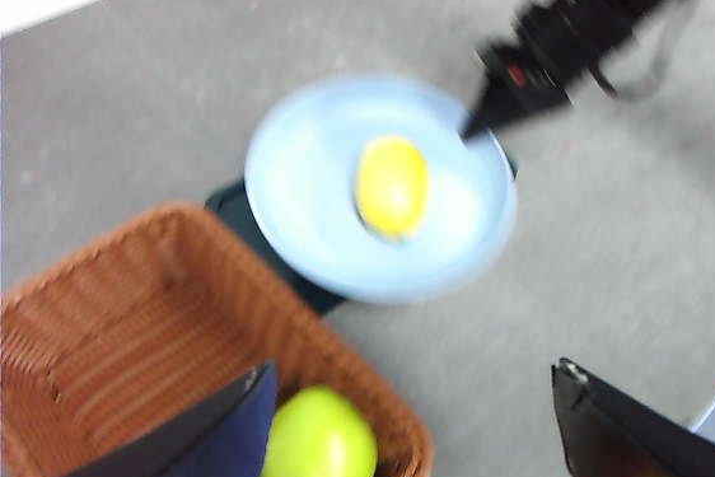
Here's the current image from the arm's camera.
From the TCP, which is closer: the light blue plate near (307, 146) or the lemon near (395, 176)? The lemon.
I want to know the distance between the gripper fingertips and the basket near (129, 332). 39.2 cm.
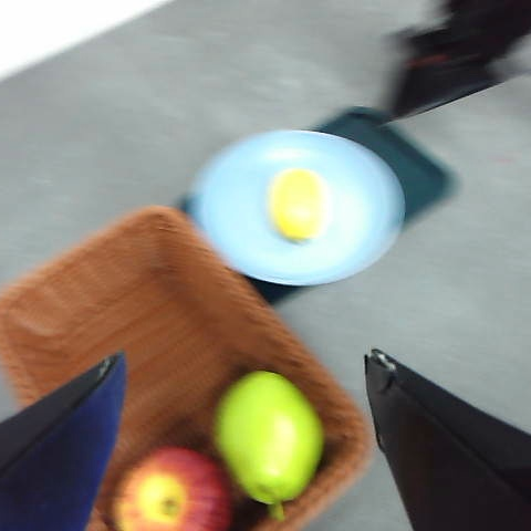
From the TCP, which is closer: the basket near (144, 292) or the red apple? The red apple.
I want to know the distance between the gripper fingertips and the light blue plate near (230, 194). 43.3 cm.
